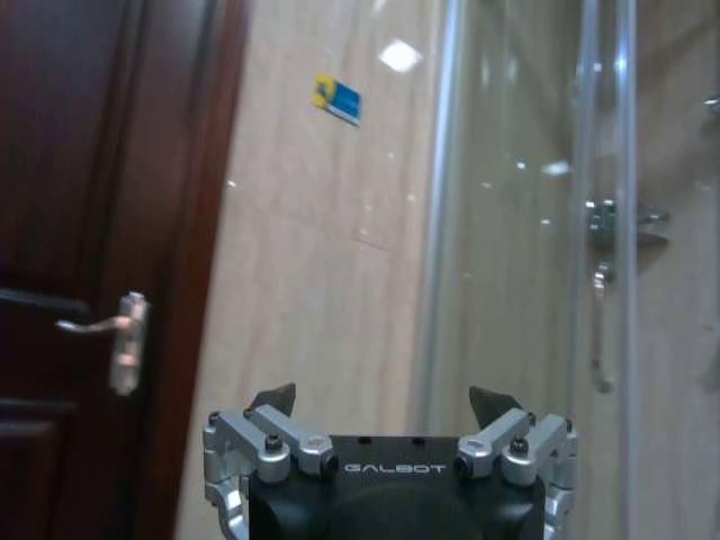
Operator: Please tell me the depth of the point at (141, 219) as seen from the camera. (in cm) Tell me briefly.
Robot: 71.8 cm, roughly.
Operator: How far away from the viewer does the point at (320, 284) sit, in cm? Tell me briefly.
Robot: Its depth is about 79.7 cm.
Operator: How far apart, point to point, are the point at (297, 95) and the point at (141, 219), in cm? Tell me briefly.
Robot: The distance is about 36.6 cm.
Operator: Estimate the real-world distance between the point at (519, 173) and the point at (320, 284). (in cm) Tell me briefly.
Robot: ~72.2 cm
Operator: Which lies at the greater depth: the point at (550, 308) or the point at (305, 77)? Tell me briefly.
Robot: Probably the point at (550, 308).
Operator: Checking: how far is the point at (564, 102) from my camera right now, in cm? Tell me briefly.
Robot: The point at (564, 102) sits about 128.8 cm away.
Operator: How far off is the point at (297, 95) from whoever took this picture, in cm? Tell me briefly.
Robot: The depth is 78.8 cm.
